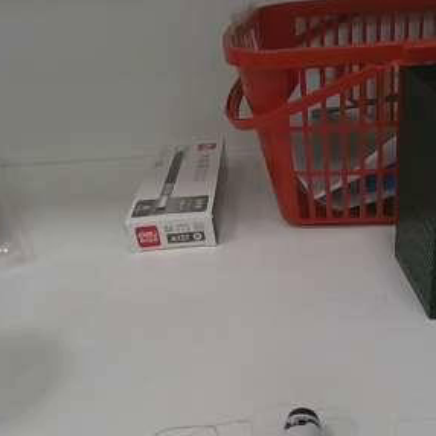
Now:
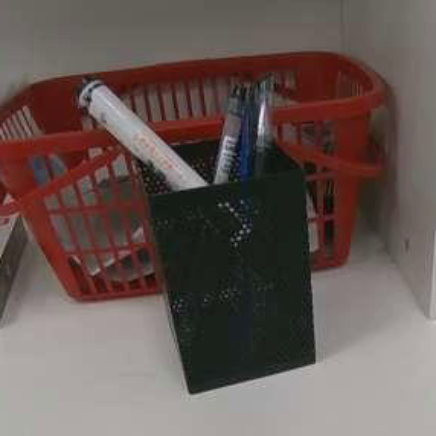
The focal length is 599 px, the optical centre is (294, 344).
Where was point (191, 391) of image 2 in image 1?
[431, 317]
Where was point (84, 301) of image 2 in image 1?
[301, 225]
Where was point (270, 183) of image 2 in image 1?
out of view
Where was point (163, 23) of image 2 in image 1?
out of view
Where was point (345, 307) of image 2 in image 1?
out of view
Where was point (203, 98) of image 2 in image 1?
[422, 31]
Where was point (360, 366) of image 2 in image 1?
out of view
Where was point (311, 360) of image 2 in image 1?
out of view
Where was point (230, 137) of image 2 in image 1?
out of view
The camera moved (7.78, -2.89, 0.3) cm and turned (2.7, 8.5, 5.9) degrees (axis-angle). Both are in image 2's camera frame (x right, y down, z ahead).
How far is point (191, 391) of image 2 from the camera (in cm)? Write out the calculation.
Same point in image 1: (431, 317)
Lens distortion: small
With the camera's turn undone = (431, 317) rotated by (-2.7, -8.5, -5.9) degrees = (338, 336)
Parallax in x = 338 - 191 = 147 px
Pixels from centre = 338 - 294 = 44 px
Depth = (focal length × move right - pixels from centre × move ahead) / parallax = (599 × 7.78 - 44 × 0.3) / 147 = (4660.22 - 13.2) / 147 = 4647.02 / 147 = 31.6 cm
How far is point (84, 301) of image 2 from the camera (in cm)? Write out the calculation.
Same point in image 1: (301, 225)
Lens distortion: small
With the camera's turn undone = (301, 225) rotated by (-2.7, -8.5, -5.9) degrees = (201, 257)
Parallax in x = 201 - 84 = 117 px
Pixels from centre = 201 - 294 = -93 px
Depth = (focal length × move right - pixels from centre × move ahead) / parallax = (599 × 7.78 - (-93) × 0.3) / 117 = (4660.22 - (-27.9)) / 117 = 4688.12 / 117 = 40.1 cm
